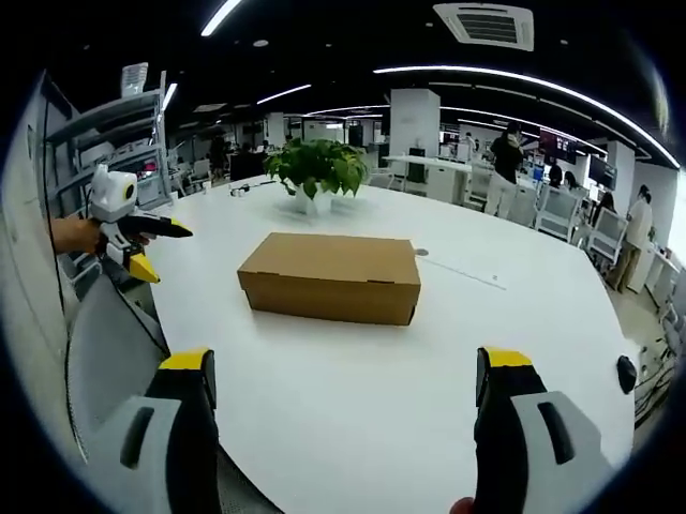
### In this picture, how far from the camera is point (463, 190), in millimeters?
3073 millimeters.

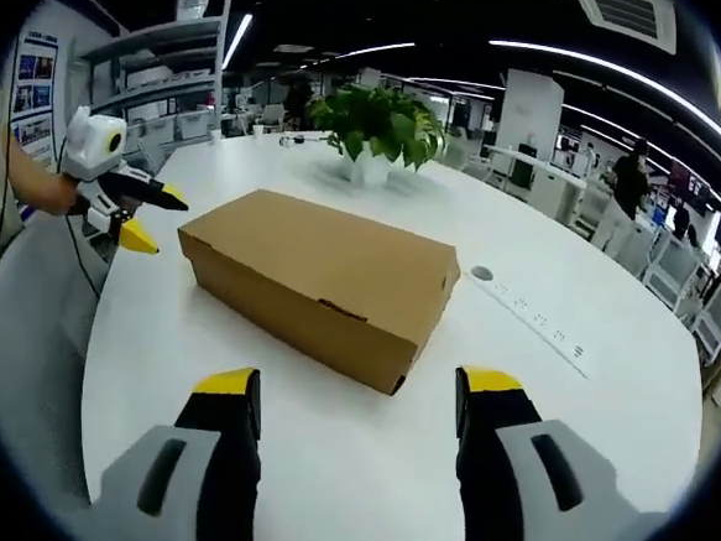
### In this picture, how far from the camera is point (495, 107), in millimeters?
4443 millimeters.

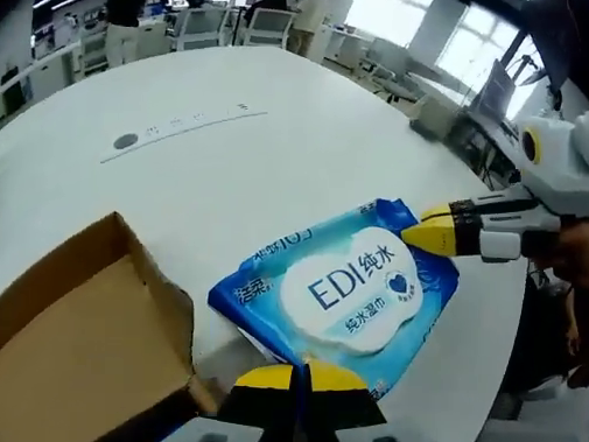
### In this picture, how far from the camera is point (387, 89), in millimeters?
2179 millimeters.

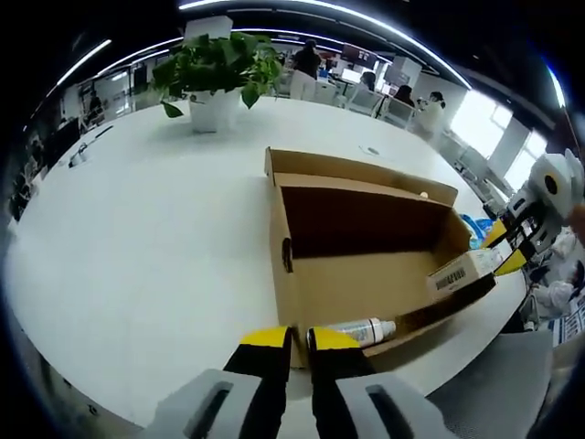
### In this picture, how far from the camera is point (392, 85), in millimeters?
2358 millimeters.

